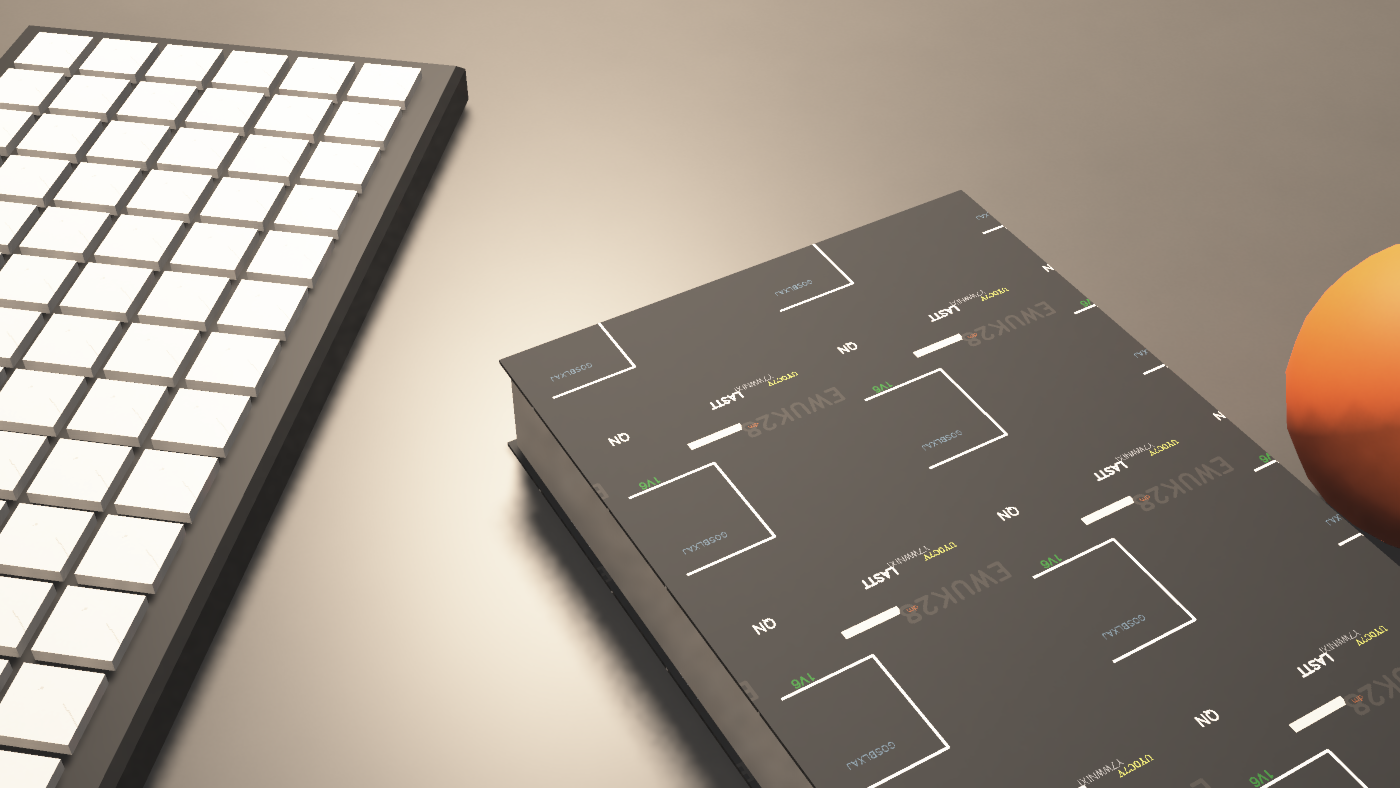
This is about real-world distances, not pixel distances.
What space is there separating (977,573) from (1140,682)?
36 millimetres

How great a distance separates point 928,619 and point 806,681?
1.07 inches

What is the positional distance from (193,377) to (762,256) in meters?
0.14

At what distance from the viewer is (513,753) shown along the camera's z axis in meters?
0.32

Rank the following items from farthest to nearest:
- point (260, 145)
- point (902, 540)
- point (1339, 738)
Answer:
point (260, 145), point (902, 540), point (1339, 738)

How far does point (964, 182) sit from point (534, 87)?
127 millimetres

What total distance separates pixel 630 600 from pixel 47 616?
0.11 m

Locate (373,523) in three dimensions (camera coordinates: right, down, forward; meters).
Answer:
(-0.070, 0.028, 0.365)

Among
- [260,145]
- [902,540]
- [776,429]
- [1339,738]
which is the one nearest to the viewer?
[1339,738]

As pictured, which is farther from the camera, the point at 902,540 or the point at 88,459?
the point at 88,459

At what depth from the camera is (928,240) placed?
15.57 inches

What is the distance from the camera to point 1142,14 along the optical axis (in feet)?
1.71

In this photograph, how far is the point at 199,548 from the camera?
341mm

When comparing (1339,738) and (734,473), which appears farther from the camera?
(734,473)

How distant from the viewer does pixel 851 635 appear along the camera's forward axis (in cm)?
31.0

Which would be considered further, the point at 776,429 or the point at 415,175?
the point at 415,175

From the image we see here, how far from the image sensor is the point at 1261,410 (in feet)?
1.29

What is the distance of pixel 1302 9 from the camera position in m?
0.52

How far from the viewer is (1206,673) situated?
304mm

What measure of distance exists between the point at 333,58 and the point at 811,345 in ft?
0.60

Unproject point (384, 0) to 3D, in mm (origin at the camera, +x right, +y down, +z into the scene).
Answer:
(-97, -122, 524)

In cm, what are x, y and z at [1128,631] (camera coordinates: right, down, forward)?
(7.9, 4.4, 31.1)

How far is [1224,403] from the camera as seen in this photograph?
1.291ft
